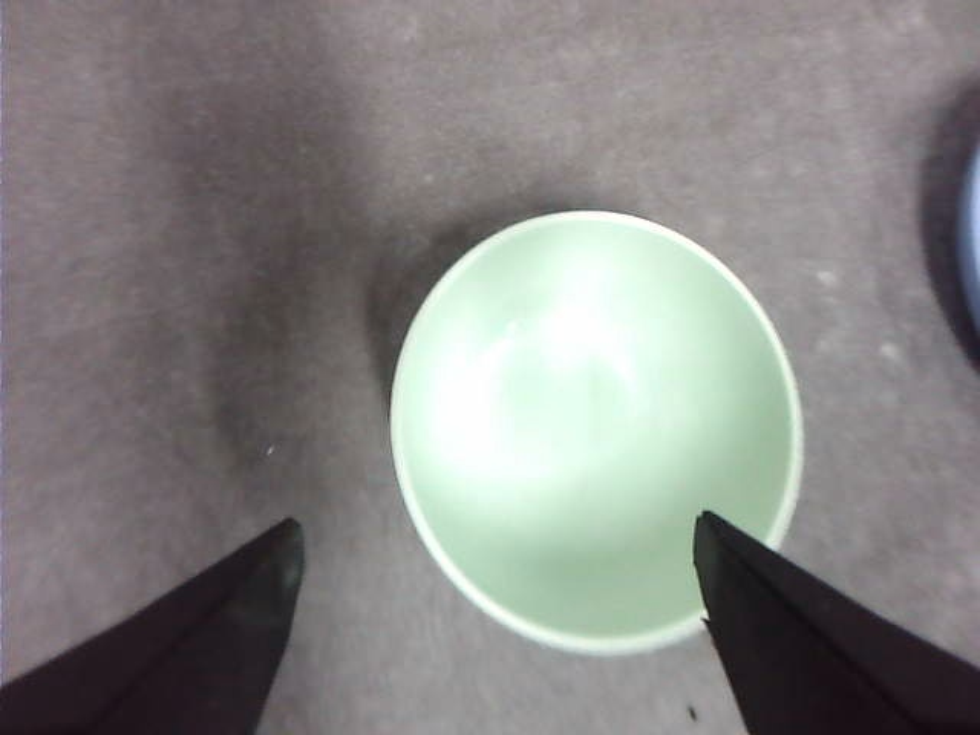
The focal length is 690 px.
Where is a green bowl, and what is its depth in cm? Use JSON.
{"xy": [593, 391], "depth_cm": 27.2}
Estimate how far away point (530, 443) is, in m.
0.266
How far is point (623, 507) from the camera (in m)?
0.262
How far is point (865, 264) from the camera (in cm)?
31.8
